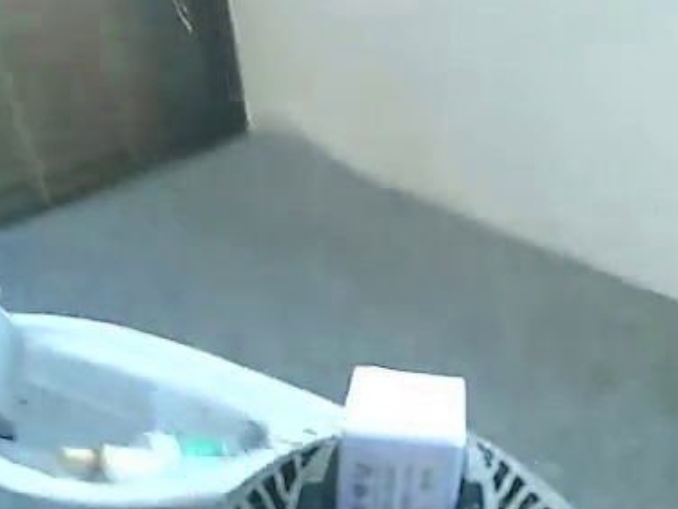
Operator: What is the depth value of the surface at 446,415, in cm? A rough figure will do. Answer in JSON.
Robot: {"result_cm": 12}
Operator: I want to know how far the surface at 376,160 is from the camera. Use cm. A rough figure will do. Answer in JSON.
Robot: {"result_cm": 70}
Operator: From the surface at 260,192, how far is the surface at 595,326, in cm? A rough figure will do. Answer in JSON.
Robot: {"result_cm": 31}
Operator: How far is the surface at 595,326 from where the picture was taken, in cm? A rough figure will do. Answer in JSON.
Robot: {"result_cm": 50}
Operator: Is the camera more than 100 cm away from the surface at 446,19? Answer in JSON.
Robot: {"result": false}
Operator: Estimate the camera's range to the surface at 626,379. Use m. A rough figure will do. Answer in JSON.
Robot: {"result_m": 0.46}
